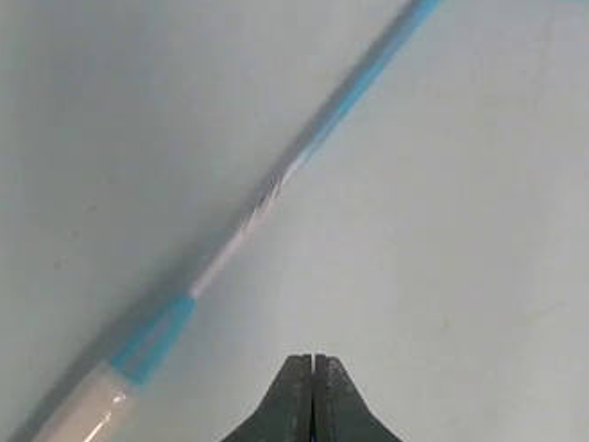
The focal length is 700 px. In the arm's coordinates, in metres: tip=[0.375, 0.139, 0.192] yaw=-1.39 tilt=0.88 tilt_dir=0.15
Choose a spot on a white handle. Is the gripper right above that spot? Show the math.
White handle: pixel (86, 417)
Spot straight below the gripper: (302, 323)
Offset right in the picture ≈ -0.098 m
Offset up in the picture ≈ -0.042 m
Picture right, in the arm's axes = (cos(yaw), sin(yaw)) = (cos(-1.39), sin(-1.39)) = (0.180, -0.984)
Picture up, in the arm's axes = (-sin(yaw), cos(yaw)) = (0.984, 0.180)
Move = offset right × picture right + offset up × picture up = -0.098 × (0.180, -0.984) + (-0.042) × (0.984, 0.180) = (-0.059, 0.089) m
Target = tip + move = (0.375, 0.139) + (-0.059, 0.089) = (0.316, 0.228) m
Distance to move = √((-0.059)² + 0.089²) = 0.107 m
Lined up (within 0.02 m)? 0.107 ≥ 0.02, so no
